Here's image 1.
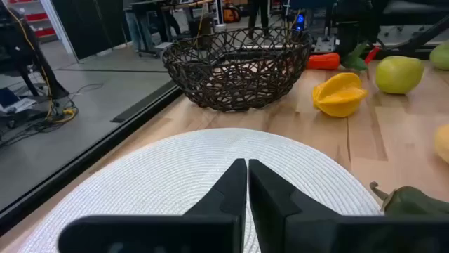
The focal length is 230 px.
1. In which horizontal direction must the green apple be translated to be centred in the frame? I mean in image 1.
Left.
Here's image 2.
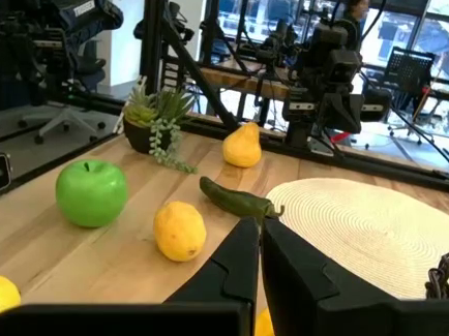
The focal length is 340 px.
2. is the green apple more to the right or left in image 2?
Left.
